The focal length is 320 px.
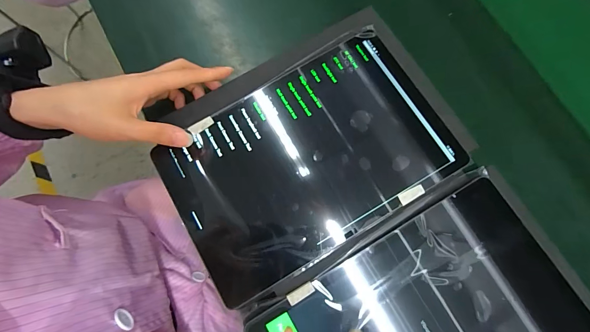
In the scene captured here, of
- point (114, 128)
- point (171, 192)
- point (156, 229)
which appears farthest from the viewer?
point (156, 229)

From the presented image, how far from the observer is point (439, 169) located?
0.29 m

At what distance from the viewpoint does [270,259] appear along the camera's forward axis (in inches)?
10.75

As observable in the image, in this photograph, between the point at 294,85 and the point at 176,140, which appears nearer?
the point at 176,140

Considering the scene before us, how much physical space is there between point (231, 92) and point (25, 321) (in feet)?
0.76

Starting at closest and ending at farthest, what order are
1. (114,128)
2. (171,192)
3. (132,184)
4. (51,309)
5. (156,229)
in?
(51,309) < (114,128) < (171,192) < (156,229) < (132,184)

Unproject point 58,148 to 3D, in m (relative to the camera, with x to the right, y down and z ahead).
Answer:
(-0.770, -0.056, 1.024)

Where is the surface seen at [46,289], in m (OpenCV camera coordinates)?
(-0.158, 0.079, 0.201)

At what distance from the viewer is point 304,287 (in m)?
0.27

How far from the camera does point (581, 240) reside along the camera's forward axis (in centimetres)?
30.8

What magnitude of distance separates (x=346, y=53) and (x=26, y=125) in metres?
0.29

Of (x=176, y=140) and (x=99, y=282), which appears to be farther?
(x=176, y=140)

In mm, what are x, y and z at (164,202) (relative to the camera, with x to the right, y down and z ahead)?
(-204, 57, 492)

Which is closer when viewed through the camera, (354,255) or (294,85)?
(354,255)

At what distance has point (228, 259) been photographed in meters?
0.27

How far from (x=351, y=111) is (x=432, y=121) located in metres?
0.08

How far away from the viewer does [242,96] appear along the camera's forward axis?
1.022 feet

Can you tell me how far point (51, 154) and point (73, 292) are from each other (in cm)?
102.9

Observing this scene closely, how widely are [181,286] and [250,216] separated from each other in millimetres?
185

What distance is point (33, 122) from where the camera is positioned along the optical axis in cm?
26.3

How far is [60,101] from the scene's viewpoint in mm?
254

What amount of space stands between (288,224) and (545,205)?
255 millimetres

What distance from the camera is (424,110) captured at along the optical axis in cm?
30.5
